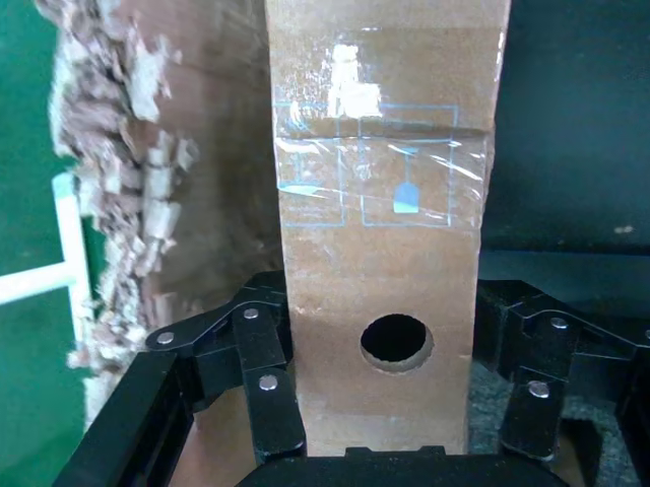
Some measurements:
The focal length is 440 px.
**How much distance separates the camera from the spot at pixel (579, 85)?**
29.0cm.

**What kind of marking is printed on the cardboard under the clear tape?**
It has light blue line-art symbols inside square outlines.

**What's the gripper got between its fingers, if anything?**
A brown cardboard box with a round hole in it is between the fingers.

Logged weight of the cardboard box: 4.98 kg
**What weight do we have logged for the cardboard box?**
The logged weight is 4.98 kg.

**Who's farther from the camera here, the spot at pixel (374, 60) or the spot at pixel (510, 461)?**
The spot at pixel (374, 60).

**How far into the scene is the spot at pixel (141, 444), counting from the camera?**
8.6cm.

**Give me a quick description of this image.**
A black two-fingered gripper is around a taped brown cardboard box with a round hole, with torn, ragged cardboard and a green surface with white lines to the left and a dark area to the right.

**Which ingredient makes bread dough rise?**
Yeast

**Does the box at (382, 203) appear closer to the camera than the spot at pixel (92, 90) in this picture?**
Yes.

